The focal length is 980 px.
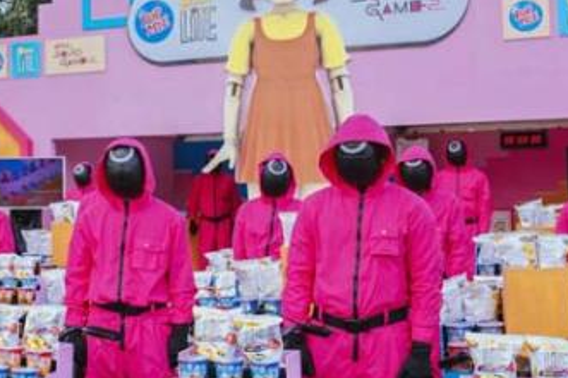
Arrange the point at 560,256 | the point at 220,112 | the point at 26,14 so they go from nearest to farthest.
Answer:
the point at 560,256
the point at 220,112
the point at 26,14

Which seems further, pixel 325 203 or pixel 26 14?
pixel 26 14

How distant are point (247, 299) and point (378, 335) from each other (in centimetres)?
225

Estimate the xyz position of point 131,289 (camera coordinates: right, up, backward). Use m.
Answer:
(-0.79, -0.52, -5.06)

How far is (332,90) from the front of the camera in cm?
1123

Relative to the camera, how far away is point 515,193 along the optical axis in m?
15.2

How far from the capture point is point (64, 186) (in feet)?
40.2

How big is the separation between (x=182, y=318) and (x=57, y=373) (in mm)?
693

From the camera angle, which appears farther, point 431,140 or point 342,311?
point 431,140

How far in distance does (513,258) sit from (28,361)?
3.32 m

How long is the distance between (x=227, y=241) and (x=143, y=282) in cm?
736

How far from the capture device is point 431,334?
447 centimetres

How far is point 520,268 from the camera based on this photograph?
5090 mm

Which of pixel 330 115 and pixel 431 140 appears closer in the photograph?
pixel 330 115

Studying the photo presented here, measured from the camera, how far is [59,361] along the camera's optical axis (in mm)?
4784

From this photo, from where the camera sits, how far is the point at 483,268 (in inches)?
279

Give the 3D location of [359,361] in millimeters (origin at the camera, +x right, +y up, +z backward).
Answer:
(349, -796, -4493)

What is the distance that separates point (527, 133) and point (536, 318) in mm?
10422

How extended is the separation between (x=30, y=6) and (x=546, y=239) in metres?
10.3

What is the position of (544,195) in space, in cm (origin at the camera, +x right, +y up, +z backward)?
(401, -10, -1500)

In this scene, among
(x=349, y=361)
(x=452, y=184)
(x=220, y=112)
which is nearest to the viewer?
(x=349, y=361)

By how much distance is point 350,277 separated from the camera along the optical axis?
457 centimetres

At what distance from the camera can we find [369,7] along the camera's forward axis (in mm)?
11347
